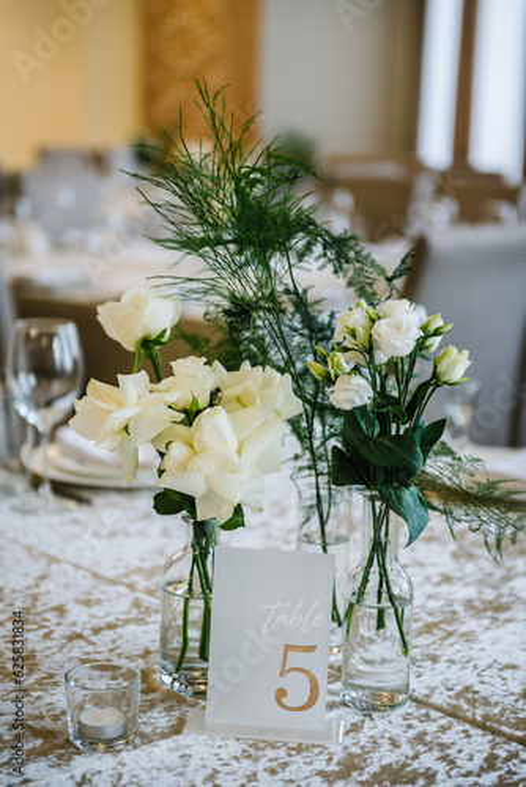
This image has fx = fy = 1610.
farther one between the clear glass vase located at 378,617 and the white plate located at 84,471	the white plate
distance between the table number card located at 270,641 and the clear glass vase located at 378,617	0.3 ft
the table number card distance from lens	4.1 ft
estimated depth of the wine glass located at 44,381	5.7 ft
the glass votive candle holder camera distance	4.0 ft
